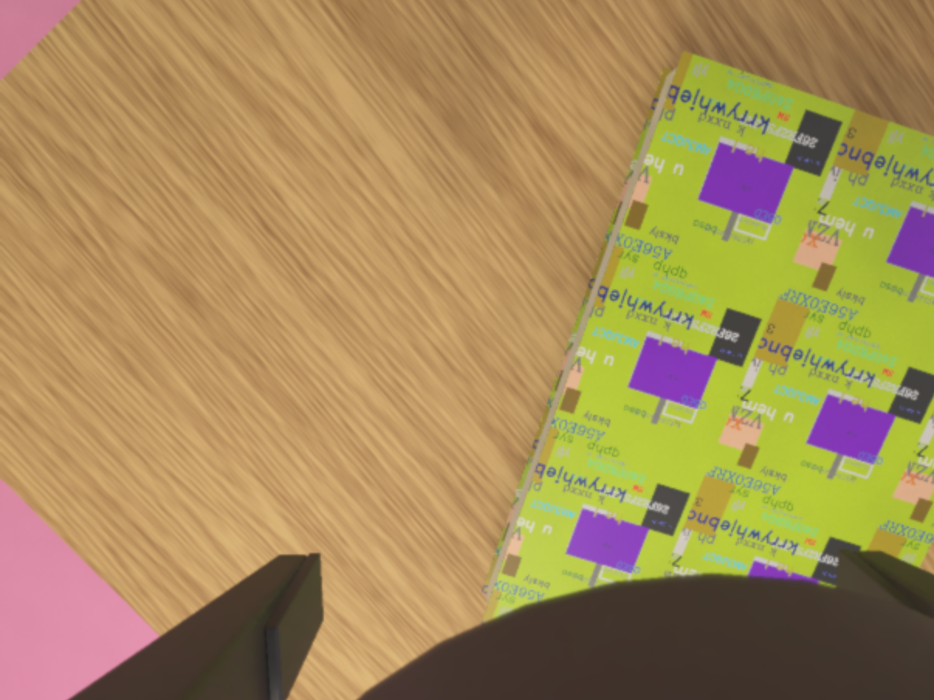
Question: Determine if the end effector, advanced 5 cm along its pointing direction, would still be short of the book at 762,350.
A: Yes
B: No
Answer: A: Yes

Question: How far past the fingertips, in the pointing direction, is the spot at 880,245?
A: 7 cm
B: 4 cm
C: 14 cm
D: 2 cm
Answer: A: 7 cm

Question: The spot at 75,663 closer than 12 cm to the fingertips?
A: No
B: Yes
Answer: A: No

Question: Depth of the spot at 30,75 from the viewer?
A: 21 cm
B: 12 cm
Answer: A: 21 cm

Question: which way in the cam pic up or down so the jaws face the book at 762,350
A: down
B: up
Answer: B: up

